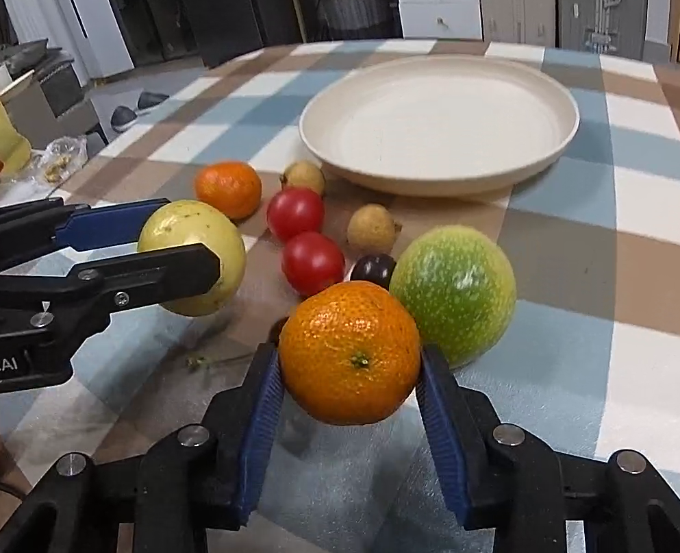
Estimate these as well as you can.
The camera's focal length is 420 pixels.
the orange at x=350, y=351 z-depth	11.2 centimeters.
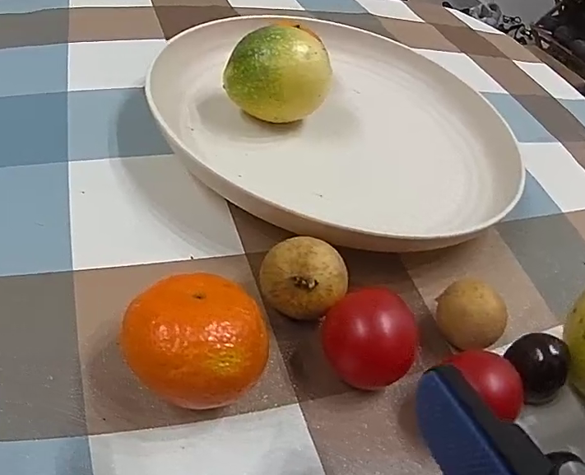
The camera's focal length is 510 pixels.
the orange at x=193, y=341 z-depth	14.4 centimeters.
